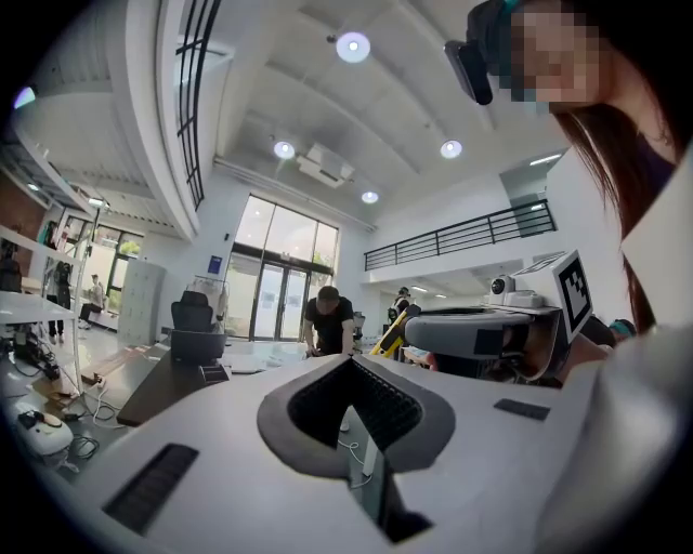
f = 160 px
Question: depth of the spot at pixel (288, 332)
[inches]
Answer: About 186.6in.

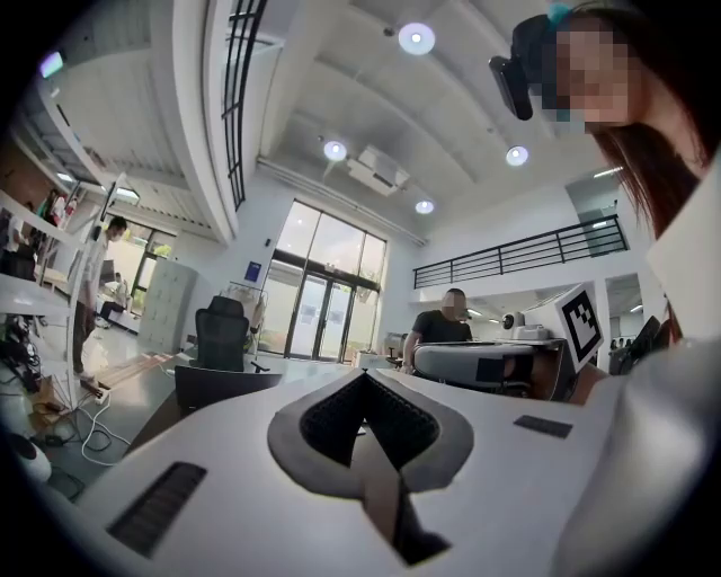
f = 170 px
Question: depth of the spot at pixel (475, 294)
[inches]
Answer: About 158.3in.

